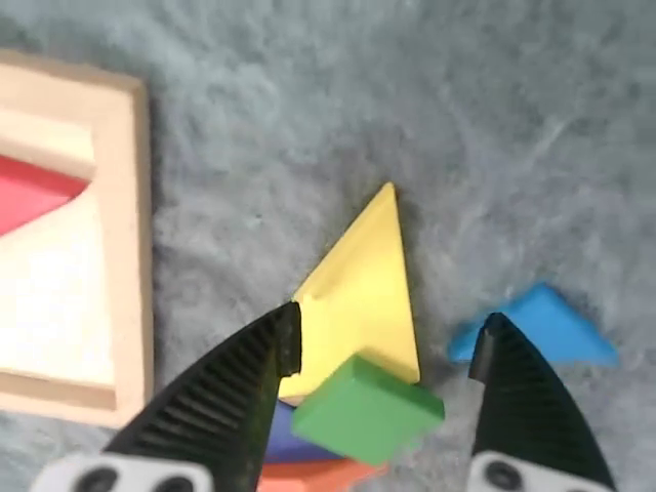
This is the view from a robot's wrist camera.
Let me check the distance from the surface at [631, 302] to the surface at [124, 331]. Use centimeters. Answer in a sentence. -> The straight-line distance between the surface at [631, 302] and the surface at [124, 331] is 15 cm.
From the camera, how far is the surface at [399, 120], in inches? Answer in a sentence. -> The z-distance from the camera to the surface at [399, 120] is 4 in.
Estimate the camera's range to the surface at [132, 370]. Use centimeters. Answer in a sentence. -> Seen from the camera, the surface at [132, 370] lies at a depth of 15 cm.
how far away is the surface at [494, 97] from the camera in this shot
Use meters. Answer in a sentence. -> The distance from the camera to the surface at [494, 97] is 0.10 m.
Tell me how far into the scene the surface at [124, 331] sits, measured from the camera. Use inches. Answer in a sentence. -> Measured from the camera, the surface at [124, 331] is 6 in away.
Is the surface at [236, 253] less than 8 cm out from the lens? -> no
